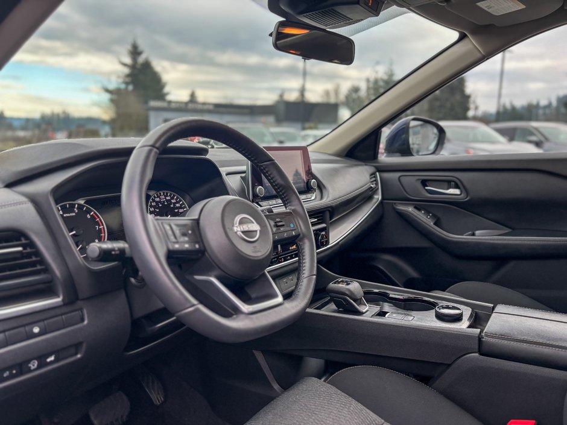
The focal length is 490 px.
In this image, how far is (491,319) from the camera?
5.53ft

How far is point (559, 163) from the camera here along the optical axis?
251 cm

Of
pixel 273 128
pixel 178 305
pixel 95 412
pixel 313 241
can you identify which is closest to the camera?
pixel 178 305

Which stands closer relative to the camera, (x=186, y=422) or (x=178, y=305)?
(x=178, y=305)

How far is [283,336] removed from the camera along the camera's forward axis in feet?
6.14

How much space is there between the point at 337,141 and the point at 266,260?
1762 millimetres

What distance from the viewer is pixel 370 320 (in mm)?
1745

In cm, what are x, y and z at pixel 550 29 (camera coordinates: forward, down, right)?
(230, -86, 125)

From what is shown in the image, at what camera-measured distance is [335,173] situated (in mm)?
2543

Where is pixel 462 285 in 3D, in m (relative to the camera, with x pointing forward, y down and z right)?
(2.31, 0.34, 0.84)

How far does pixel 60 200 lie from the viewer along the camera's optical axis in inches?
53.6

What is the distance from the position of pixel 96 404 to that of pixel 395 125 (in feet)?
6.86

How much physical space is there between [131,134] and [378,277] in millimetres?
1590

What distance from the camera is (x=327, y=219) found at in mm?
2270

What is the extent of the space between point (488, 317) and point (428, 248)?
998 mm

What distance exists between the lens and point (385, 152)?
3004 millimetres

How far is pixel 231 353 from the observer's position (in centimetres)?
198

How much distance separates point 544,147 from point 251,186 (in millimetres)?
7924

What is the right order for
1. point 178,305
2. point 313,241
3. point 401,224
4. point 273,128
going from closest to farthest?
point 178,305, point 313,241, point 401,224, point 273,128

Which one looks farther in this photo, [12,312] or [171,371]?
[171,371]

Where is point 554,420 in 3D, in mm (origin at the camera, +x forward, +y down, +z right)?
(1412, 596, 777)

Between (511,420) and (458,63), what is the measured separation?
1.71 meters

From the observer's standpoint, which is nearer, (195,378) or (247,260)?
(247,260)
